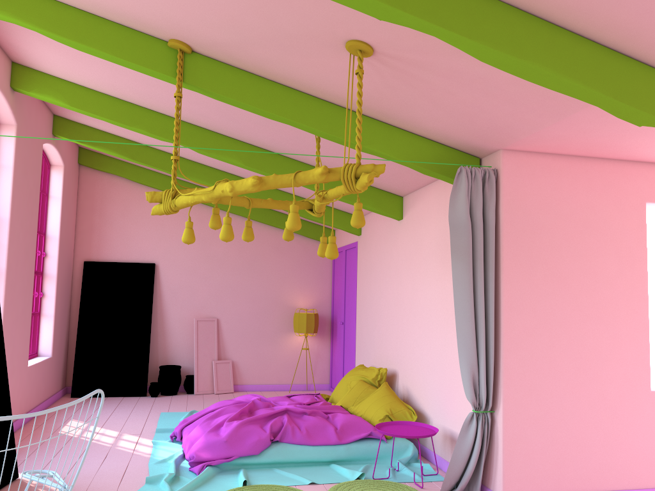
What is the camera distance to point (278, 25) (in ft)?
12.4

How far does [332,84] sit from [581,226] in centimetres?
243

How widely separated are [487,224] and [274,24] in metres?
2.32

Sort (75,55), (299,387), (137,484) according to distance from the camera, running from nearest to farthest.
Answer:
(137,484), (75,55), (299,387)

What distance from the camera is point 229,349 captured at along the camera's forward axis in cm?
1001

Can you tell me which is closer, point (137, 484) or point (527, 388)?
point (527, 388)

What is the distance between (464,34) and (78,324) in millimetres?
8304

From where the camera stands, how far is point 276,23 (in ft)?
12.4

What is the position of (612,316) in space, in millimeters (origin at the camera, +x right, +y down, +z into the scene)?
(2441, 555, 4858)

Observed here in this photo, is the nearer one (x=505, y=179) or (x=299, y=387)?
(x=505, y=179)

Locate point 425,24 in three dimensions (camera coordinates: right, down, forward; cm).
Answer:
(49, -114, 283)

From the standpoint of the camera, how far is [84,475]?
16.9ft

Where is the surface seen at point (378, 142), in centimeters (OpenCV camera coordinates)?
(44, -94, 486)

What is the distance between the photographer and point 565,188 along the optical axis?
4.85 m

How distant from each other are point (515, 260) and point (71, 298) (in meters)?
7.60

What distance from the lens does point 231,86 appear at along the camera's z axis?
4608 mm

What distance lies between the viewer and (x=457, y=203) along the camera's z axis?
4.75 m

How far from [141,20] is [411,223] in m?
3.68

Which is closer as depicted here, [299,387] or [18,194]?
[18,194]

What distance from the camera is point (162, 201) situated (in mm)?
4392

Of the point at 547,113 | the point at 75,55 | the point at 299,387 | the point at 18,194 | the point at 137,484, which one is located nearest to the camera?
the point at 547,113

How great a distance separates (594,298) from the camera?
190 inches

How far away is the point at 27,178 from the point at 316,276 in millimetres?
5160
